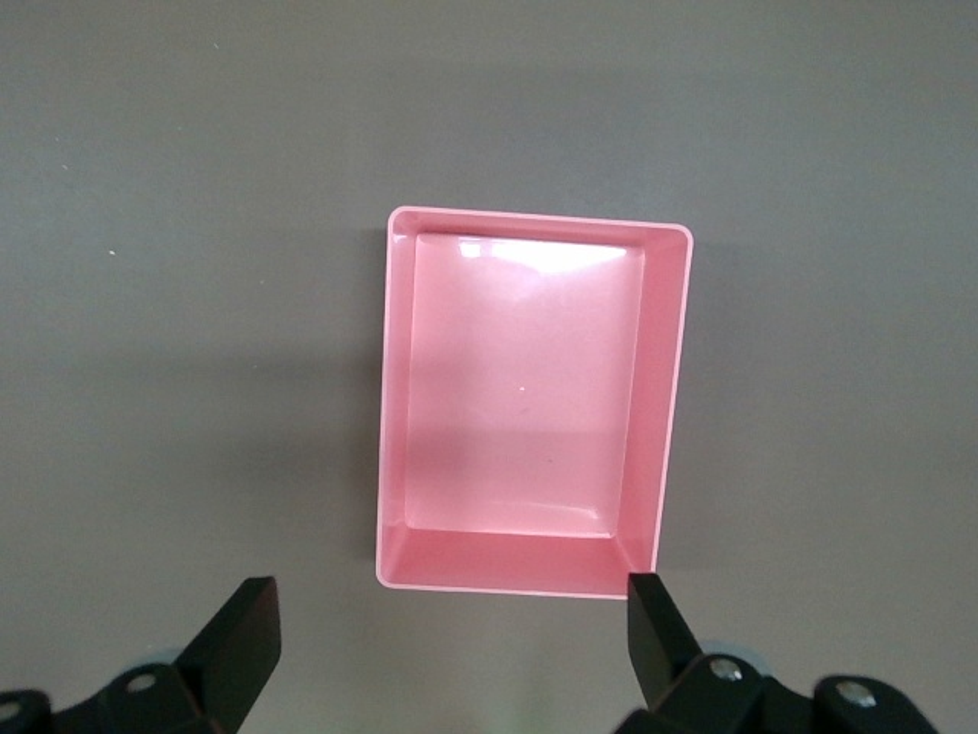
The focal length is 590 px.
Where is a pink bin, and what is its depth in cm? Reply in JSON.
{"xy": [526, 413], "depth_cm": 58.6}
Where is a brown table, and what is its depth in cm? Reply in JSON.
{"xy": [184, 306], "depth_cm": 56.7}
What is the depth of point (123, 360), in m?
0.57
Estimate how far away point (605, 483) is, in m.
0.60
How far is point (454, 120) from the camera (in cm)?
54.3
